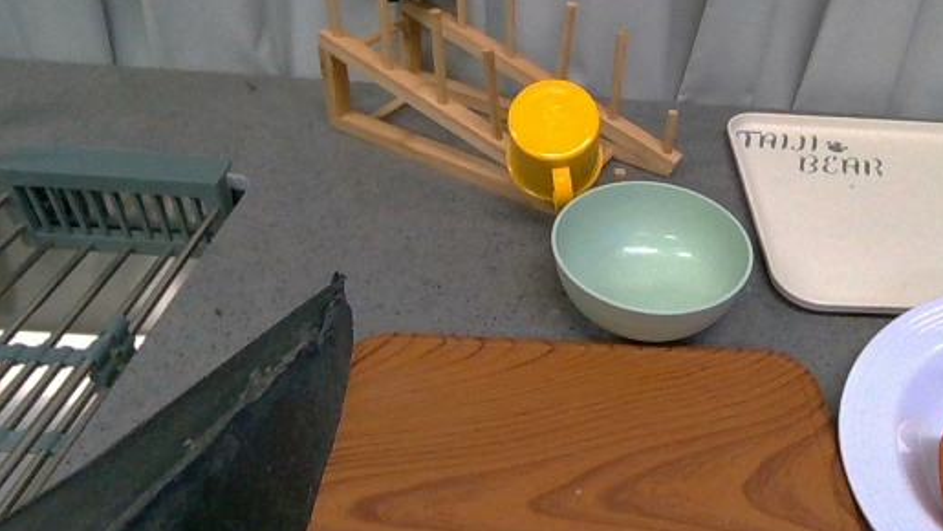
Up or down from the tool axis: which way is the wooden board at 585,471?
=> You'd move down.
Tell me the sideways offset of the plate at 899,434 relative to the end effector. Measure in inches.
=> 6.8in to the right, approximately.
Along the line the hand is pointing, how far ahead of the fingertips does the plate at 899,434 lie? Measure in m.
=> Still 0.209m.
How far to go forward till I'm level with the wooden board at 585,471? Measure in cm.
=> The wooden board at 585,471: 18.9cm.
